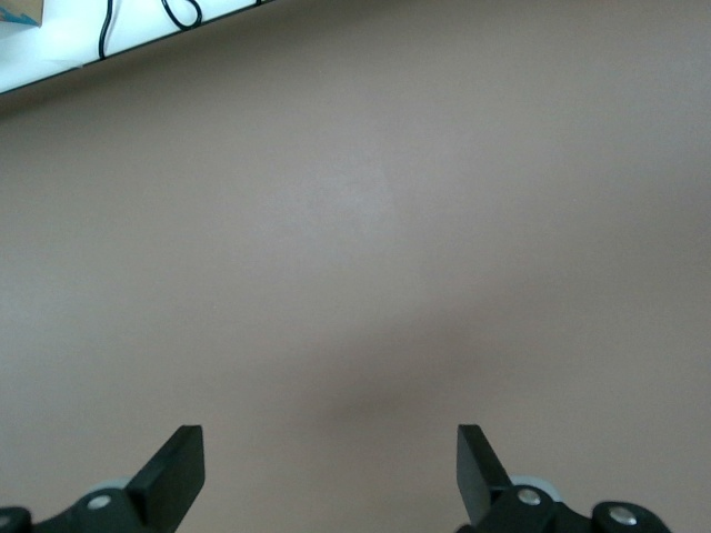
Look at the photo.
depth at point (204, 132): 22.3 in.
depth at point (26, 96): 22.6 in.
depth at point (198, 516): 23.2 in.
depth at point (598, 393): 22.1 in.
